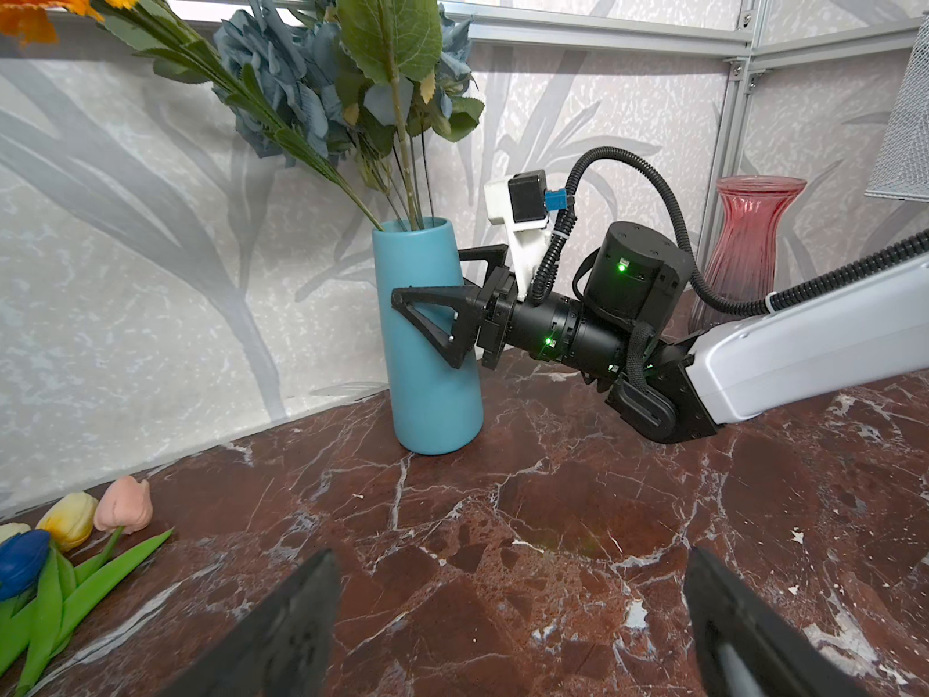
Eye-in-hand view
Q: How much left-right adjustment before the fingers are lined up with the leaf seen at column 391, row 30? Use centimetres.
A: 7 left
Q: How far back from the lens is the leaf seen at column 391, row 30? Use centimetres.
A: 23
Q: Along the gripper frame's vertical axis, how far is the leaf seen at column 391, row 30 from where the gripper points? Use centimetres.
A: 14 up
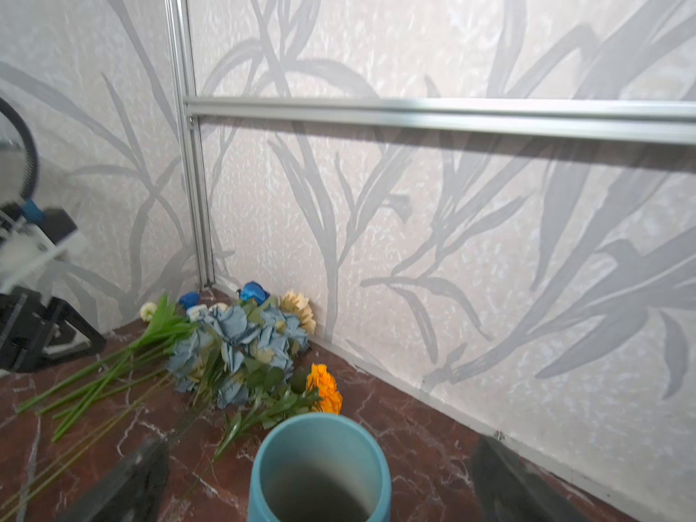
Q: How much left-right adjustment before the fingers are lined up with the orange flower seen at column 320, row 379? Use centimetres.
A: 1 right
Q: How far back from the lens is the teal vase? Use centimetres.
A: 21
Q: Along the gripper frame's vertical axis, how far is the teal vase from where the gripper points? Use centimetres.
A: 13 down
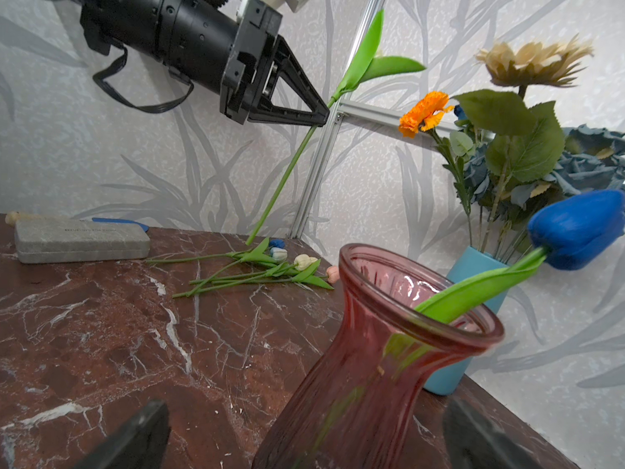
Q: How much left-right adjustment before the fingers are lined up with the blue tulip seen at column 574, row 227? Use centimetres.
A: 14 right
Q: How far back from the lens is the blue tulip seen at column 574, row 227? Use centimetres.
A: 15
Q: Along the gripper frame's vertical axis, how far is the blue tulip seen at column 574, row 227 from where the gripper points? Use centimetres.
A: 3 up
